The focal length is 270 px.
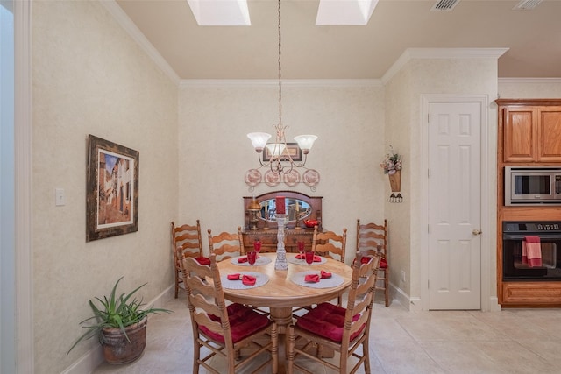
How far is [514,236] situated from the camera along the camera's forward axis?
3.07 meters

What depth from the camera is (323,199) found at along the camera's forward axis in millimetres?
3930

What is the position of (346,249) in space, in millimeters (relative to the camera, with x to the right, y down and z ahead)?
(954, 897, 3898)

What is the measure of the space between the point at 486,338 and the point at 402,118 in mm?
2447

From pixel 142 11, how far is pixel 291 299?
8.95 ft

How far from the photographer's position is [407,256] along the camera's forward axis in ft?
10.5

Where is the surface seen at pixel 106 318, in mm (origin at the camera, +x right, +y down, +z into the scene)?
(-1345, 1017, 2092)

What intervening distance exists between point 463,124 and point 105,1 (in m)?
3.75

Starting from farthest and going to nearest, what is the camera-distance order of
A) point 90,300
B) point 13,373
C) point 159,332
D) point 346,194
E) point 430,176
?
point 346,194, point 430,176, point 159,332, point 90,300, point 13,373

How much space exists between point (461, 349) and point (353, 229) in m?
1.83

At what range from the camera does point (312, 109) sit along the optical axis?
3.96 m

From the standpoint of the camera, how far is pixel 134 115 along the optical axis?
273cm

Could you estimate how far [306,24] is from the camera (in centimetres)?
261

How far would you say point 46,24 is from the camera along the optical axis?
5.63 ft

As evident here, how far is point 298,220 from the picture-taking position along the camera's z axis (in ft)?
12.8

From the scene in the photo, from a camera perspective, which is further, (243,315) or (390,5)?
(390,5)

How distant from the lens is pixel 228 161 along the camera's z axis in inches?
155

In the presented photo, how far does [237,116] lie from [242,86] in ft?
1.44

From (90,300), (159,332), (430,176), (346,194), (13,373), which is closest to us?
(13,373)

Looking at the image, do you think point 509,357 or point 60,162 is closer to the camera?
point 60,162

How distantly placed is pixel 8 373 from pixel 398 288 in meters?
3.58

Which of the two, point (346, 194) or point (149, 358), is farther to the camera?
point (346, 194)

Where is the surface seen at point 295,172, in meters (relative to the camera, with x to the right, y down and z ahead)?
(0.22, -0.20, 3.94)
